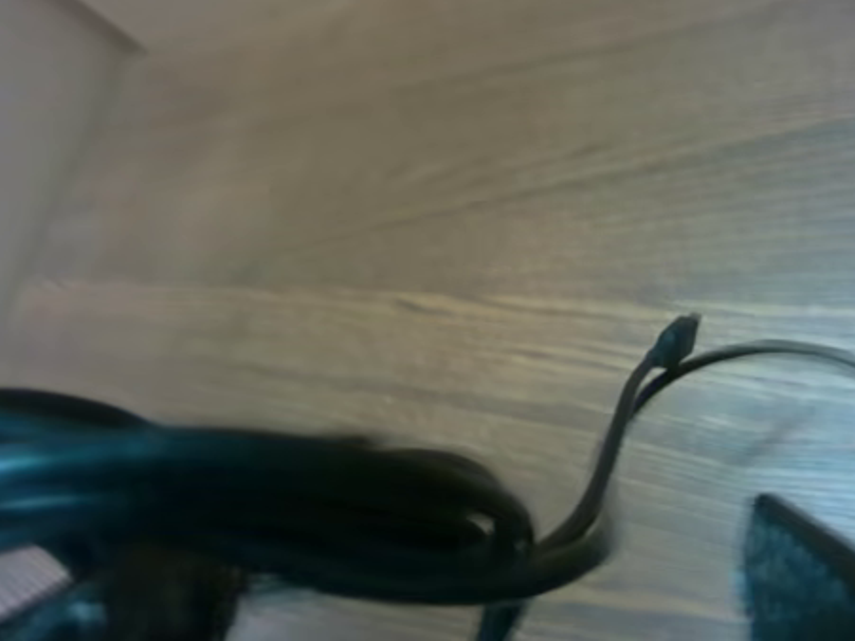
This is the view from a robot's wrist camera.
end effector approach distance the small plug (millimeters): 254
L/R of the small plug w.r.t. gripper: right
